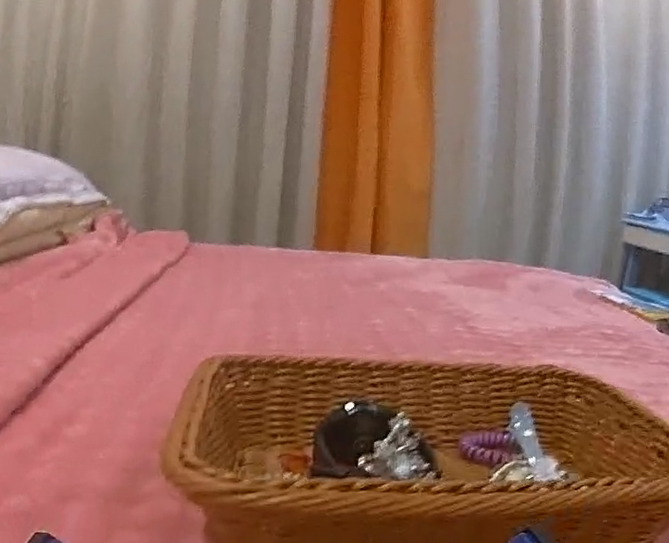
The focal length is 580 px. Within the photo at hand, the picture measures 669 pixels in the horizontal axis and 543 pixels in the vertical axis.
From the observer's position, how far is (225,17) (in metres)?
1.941

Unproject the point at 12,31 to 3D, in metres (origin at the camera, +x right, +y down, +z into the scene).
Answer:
(-1.195, -0.990, 1.879)

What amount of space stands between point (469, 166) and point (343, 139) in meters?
0.483

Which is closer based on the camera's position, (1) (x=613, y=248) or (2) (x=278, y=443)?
(2) (x=278, y=443)

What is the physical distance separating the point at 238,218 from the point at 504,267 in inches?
39.02

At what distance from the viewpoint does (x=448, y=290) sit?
3.447 feet

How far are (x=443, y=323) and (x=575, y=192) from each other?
1691 millimetres

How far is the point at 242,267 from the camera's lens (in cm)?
113.4

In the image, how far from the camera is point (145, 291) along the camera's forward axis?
33.77 inches

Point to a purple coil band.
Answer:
(485,449)

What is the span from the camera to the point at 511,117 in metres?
2.157

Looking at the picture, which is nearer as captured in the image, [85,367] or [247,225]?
[85,367]

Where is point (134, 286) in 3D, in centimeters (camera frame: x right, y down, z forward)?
(-28.8, 1.6, 81.1)

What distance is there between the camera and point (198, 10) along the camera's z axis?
1.941m

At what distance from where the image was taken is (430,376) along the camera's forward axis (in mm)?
397

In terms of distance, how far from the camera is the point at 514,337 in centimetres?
75.0

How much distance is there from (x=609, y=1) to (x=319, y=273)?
76.06 inches

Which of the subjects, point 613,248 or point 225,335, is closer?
point 225,335

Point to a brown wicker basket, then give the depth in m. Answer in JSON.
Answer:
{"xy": [433, 511], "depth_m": 0.214}
